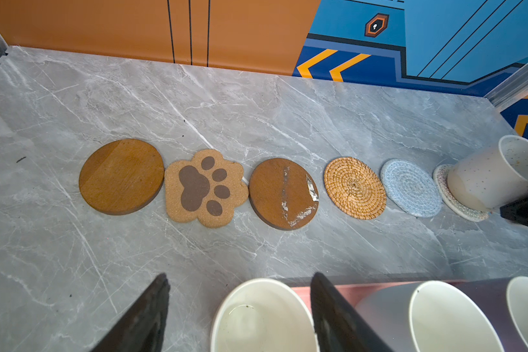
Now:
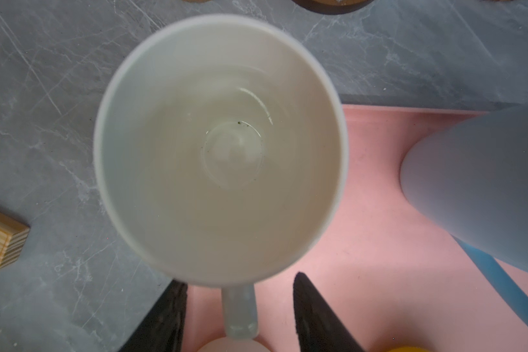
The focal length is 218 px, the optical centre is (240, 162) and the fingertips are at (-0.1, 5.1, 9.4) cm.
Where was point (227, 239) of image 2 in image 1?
out of view
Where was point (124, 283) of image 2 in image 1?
out of view
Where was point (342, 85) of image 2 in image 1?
[303, 272]
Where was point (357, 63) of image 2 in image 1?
[308, 257]
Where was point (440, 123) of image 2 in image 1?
[364, 291]
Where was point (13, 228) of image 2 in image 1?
out of view
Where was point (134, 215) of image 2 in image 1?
out of view
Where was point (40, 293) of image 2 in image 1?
out of view
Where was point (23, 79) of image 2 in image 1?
[93, 287]
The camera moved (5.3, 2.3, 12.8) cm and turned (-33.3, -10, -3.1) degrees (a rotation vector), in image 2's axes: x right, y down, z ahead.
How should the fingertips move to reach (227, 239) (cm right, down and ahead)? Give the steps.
In image 1: out of view, so can't triangulate
Estimated depth: about 9.2 cm
Right of the camera: about -0.5 cm
Down from the camera: about 3.0 cm
Offset = (right, down, depth) - fingertips = (-0.5, 3.0, 9.2) - (-0.1, 5.1, 9.4) = (-0.4, -2.1, -0.2) cm
Would the fingertips close on that exact spot? no
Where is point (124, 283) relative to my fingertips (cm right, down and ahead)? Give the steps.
In image 1: out of view, so can't triangulate
Estimated depth: about 17.9 cm
Right of the camera: about -9.6 cm
Down from the camera: about 9.3 cm
Offset = (right, down, depth) - fingertips = (-9.6, 9.3, 17.9) - (-0.1, 5.1, 9.4) = (-9.5, 4.2, 8.5) cm
Would the fingertips close on that exact spot? no
